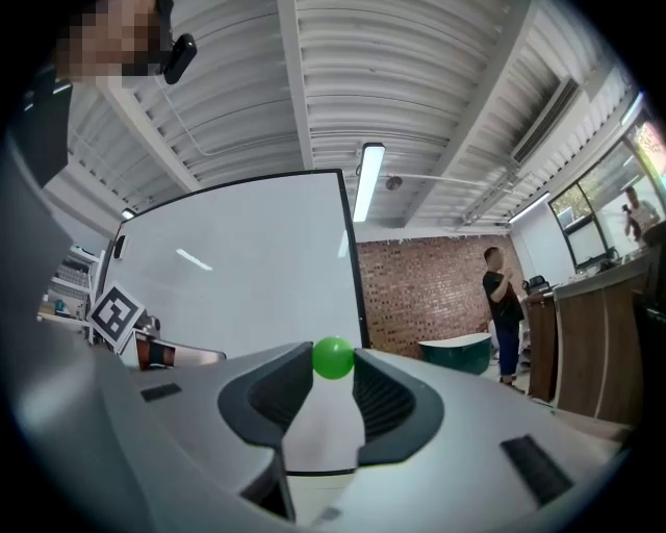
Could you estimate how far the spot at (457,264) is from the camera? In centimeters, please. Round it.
Approximately 264 centimeters.
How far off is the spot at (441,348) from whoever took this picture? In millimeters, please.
Maybe 1744 millimeters.
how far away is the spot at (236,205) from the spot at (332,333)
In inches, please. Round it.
approx 19 inches
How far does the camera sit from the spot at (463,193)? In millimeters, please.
2201 millimeters or so.
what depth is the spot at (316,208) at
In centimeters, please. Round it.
That's 45 centimeters.
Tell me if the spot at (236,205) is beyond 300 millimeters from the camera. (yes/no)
Yes
